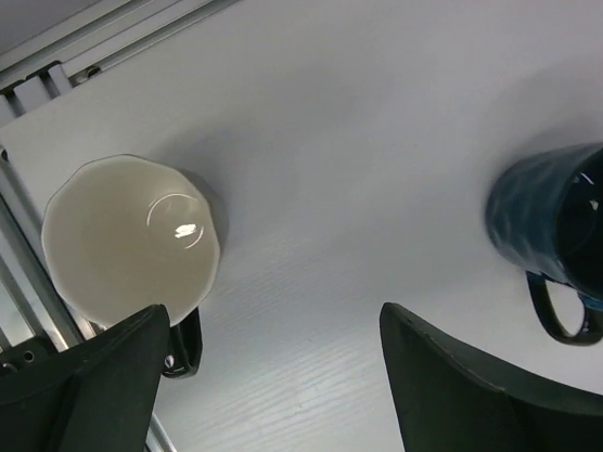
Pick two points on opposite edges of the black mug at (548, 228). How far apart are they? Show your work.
Physical span ≈ 11.3 cm
Edges: (548, 152), (548, 334)
Span in the image = 334 - 152 = 182 px
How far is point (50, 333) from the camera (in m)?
0.322
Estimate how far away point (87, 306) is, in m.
0.203
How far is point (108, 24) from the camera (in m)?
0.294
